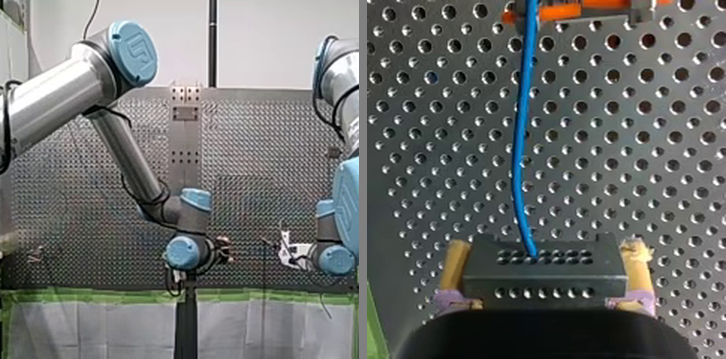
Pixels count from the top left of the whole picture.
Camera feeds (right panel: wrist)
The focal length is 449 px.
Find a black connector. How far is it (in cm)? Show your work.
Location: (544, 265)
Edge pixels: (461, 272), (623, 270)
Size in the image = sqrt((623 - 461)^2 + (272 - 270)^2) = 162 px
True size: about 4.1 cm
Distance = focal length * true size / size in the image = 449 * 4.1 / 162 = 11.4 cm
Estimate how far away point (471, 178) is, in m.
0.333
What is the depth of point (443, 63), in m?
0.296
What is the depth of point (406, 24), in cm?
28.5
